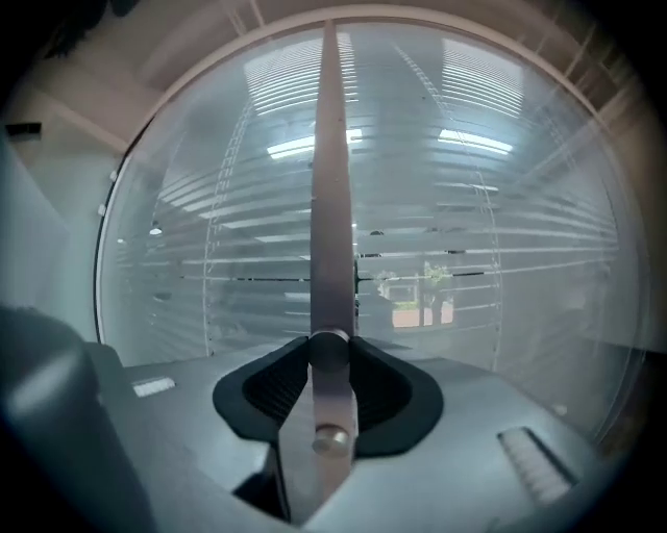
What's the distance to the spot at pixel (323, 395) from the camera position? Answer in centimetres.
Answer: 10.2 centimetres
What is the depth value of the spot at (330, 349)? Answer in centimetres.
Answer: 9.9 centimetres
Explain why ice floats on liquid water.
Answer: Ice floats because it is less dense than liquid water.
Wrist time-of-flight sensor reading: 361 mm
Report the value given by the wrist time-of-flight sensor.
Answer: The wrist time-of-flight sensor reads 361 mm.
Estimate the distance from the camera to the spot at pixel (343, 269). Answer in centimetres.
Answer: 11.0 centimetres
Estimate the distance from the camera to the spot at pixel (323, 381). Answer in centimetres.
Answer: 10.1 centimetres
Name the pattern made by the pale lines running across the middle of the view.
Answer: Horizontal stripes
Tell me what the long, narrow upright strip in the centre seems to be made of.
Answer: It seems to be made of metal.
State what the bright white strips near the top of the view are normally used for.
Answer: Lighting a room
